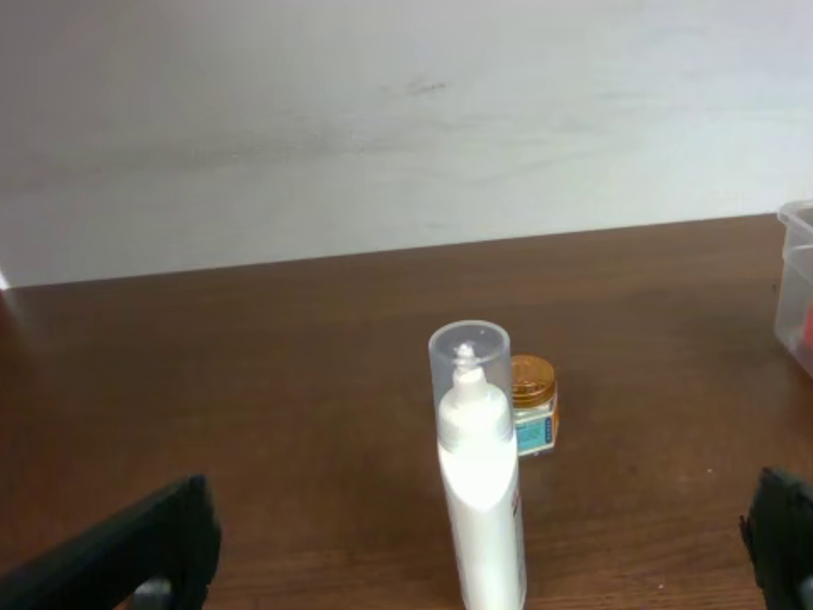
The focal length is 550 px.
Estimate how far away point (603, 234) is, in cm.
61.8
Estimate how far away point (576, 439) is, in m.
0.35
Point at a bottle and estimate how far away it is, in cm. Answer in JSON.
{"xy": [470, 344], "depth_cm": 19.2}
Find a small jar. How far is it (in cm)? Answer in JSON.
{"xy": [532, 371], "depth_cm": 31.7}
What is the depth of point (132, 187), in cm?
58.7
